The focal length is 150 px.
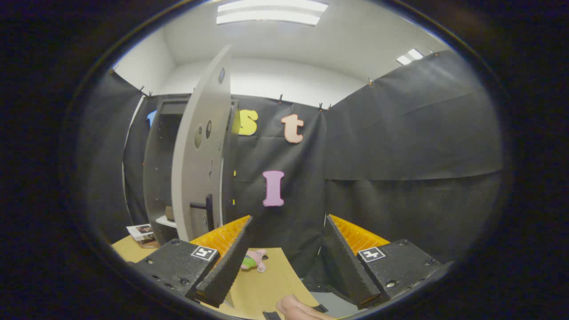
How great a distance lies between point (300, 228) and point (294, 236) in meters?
0.102

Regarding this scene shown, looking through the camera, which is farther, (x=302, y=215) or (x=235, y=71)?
(x=235, y=71)

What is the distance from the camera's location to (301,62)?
167.0cm

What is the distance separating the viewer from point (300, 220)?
109.4 centimetres

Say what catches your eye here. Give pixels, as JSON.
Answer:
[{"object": "tan table", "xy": [266, 284]}, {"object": "dark bar handle", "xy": [205, 206]}, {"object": "light shelf", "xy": [166, 221]}, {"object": "shoe cabinet", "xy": [156, 178]}]

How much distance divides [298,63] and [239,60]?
2.892 ft

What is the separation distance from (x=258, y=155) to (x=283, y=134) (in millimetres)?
279

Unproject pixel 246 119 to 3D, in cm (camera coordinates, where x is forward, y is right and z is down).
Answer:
(108.3, -34.4, -42.9)

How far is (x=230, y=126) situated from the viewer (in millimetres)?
511

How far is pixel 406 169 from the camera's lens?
0.486 m

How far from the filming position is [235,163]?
1.041m

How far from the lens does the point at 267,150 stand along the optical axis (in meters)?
1.104

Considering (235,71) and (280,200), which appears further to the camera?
(235,71)

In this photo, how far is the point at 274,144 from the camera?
1.120m

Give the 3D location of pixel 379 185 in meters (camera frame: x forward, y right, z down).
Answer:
(0.647, 0.473, 0.118)

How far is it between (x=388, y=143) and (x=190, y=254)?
797mm

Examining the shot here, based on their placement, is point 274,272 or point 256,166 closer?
point 274,272

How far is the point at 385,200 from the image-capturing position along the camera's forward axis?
60.0 centimetres
